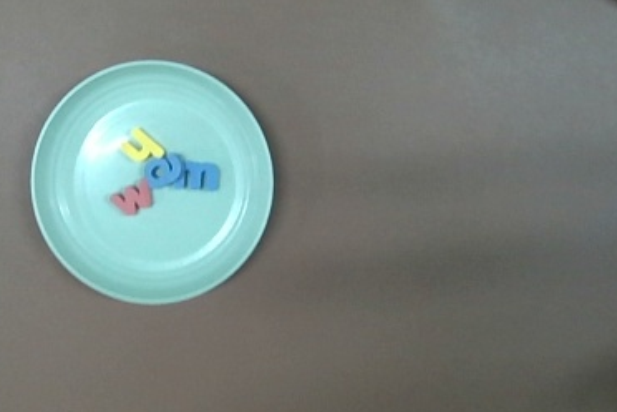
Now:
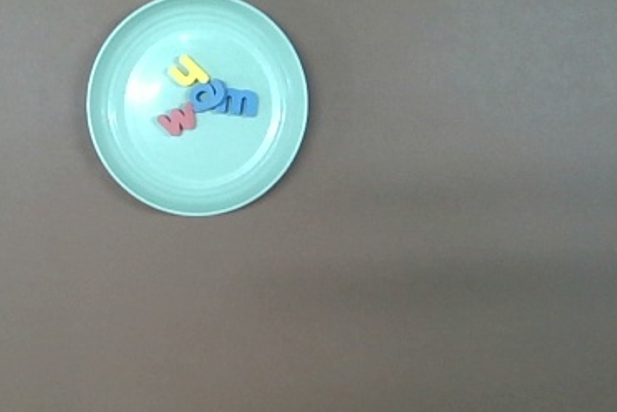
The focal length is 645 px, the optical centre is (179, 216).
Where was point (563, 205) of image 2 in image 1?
[558, 268]
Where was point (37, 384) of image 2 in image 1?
out of view
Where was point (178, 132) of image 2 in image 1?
[133, 211]
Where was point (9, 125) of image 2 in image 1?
out of view
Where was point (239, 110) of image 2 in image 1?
[199, 184]
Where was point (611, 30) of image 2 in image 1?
[598, 79]
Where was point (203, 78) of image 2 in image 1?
[157, 153]
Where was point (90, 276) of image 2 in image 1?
[48, 369]
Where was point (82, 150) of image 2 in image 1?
[31, 234]
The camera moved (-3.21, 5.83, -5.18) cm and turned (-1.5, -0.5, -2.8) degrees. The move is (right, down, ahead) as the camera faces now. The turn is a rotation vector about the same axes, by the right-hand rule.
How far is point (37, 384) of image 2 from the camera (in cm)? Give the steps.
Same point in image 1: out of view, so can't triangulate
Depth by eye: about 65.2 cm
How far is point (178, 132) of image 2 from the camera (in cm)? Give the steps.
Same point in image 1: (133, 211)
Lens distortion: small
Without the rotation = (133, 211) rotated by (1.5, 0.5, 2.8) degrees = (139, 192)
Disparity in y = 192 - 132 = 60 px
Pixels from centre = 192 - 216 = -24 px
Depth = (focal length * move down - pixels from centre * move ahead) / disparity = (645 * 5.83 - (-24) * (-5.18)) / 60 = (3760.35 - 124.32) / 60 = 3636.03 / 60 = 60.6 cm
